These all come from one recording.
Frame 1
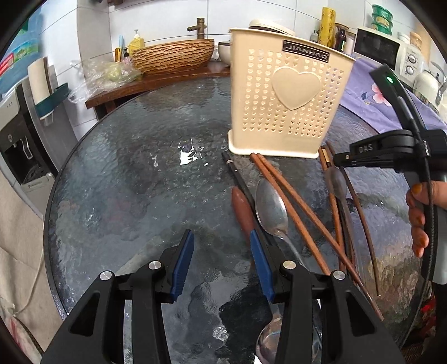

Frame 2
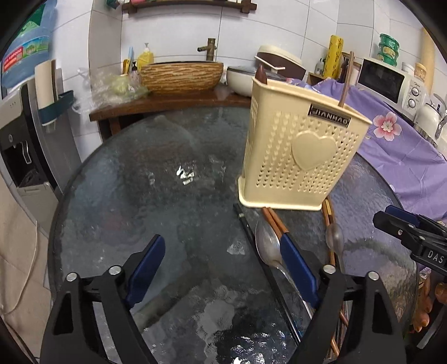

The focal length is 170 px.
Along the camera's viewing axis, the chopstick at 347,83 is 16.3 centimetres out.
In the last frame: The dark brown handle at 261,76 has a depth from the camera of 15.9 centimetres.
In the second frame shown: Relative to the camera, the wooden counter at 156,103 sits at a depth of 55.4 centimetres.
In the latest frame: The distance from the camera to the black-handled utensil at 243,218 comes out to 21.4 centimetres.
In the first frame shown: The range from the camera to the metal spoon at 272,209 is 14.9 centimetres.
